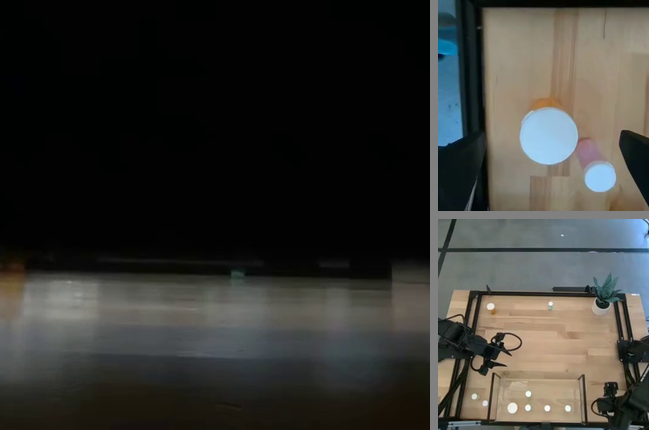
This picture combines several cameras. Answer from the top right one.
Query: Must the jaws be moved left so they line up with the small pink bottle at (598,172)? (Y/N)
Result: N
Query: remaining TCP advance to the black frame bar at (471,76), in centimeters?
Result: 10.7 cm
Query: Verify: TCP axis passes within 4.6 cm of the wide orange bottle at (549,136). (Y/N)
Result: Y
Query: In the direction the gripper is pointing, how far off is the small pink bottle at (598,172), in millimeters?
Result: 31 mm
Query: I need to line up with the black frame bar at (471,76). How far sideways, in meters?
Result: Left 0.085 m
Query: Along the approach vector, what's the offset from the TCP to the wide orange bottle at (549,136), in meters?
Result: 0.032 m
